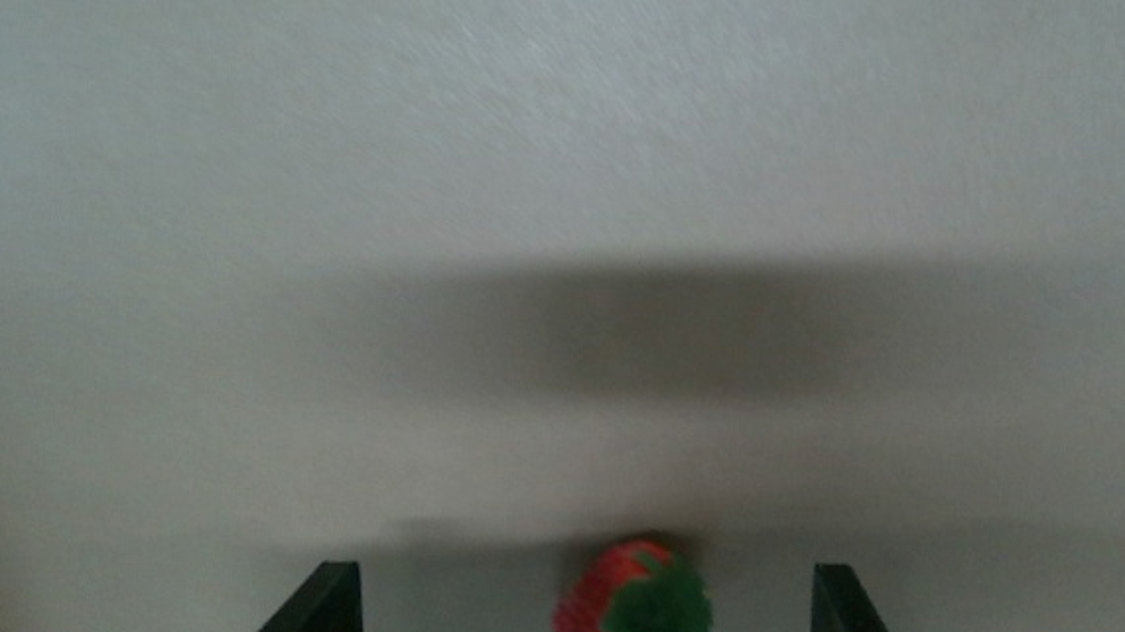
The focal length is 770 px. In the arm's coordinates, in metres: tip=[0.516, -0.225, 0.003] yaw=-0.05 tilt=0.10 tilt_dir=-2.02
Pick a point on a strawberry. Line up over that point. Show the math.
Strawberry: at (633, 623)
Spot straight below the gripper: (588, 580)
Error right in the picture: about 0.009 m
Error up in the picture: about -0.006 m
Picture right, in the arm's axes = (cos(yaw), sin(yaw)) = (cos(-0.05), sin(-0.05)) = (0.999, -0.050)
Picture up, in the arm's axes = (-sin(yaw), cos(yaw)) = (0.050, 0.999)
Move = error right * picture right + error up * picture up = 0.009 * (0.999, -0.050) + (-0.006) * (0.050, 0.999) = (0.009, -0.006) m
Goal = tip + move = (0.516, -0.225) + (0.009, -0.006) = (0.525, -0.231) m
Distance to move = sqrt(0.009^2 + (-0.006)^2) = 0.011 m
Lined up before moving (within 0.02 m)? 0.011 < 0.02, so yes
